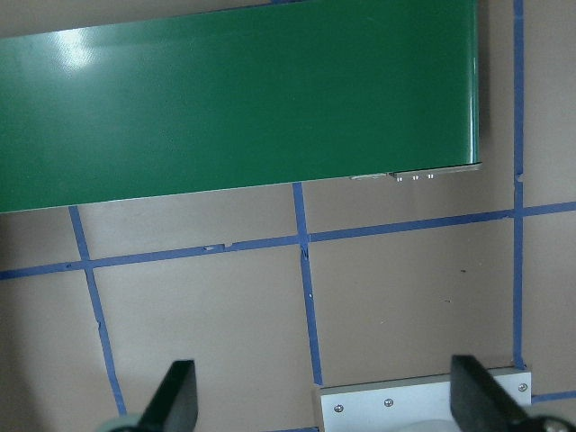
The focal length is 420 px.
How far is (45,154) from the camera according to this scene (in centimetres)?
37.5

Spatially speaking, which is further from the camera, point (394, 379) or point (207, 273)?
point (394, 379)

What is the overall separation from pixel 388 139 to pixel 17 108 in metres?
0.328

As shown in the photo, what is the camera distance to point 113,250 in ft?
1.535

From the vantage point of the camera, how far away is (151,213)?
0.458m

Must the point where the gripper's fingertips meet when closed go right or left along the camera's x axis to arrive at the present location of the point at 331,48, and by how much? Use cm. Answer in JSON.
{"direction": "right", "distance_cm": 2.4}

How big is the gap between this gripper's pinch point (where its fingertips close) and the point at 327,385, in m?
0.379

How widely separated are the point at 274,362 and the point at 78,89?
356 mm

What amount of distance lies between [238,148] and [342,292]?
0.210 m

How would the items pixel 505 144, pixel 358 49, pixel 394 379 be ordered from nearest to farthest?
pixel 358 49 → pixel 505 144 → pixel 394 379

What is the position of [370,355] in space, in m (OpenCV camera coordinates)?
(0.096, 0.166, 0.498)

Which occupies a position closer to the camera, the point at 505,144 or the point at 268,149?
the point at 268,149

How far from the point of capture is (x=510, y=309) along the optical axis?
483 millimetres

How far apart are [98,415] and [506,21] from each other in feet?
2.099

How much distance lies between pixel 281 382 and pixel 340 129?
314 millimetres

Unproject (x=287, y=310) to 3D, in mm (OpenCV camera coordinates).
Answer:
(-3, 110, 485)

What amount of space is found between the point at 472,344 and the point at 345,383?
0.517 ft

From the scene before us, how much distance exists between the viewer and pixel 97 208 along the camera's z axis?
1.496 ft

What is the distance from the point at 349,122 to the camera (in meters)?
0.368

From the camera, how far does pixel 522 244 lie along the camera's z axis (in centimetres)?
46.6

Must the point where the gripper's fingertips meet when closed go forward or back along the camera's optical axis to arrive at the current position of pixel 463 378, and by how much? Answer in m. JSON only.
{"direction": "back", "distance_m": 0.026}

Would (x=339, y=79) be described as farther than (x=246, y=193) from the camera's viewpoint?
No

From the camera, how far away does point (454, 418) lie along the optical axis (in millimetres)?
142

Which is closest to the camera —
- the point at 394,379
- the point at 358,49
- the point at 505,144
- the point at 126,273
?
the point at 358,49

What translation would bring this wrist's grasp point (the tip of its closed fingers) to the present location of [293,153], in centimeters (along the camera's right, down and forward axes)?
(-0.8, -11.3, 21.2)

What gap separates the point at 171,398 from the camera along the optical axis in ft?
0.390

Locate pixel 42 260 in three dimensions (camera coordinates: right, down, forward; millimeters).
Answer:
(-278, 50, 471)
